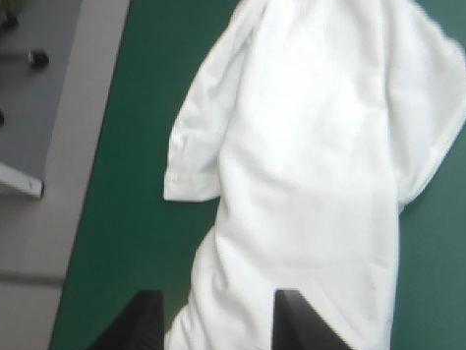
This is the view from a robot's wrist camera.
The along-axis distance from the fingertips to the white T-shirt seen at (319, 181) works out to 25.5 cm.
For alignment with the white T-shirt, the direction of travel is right.
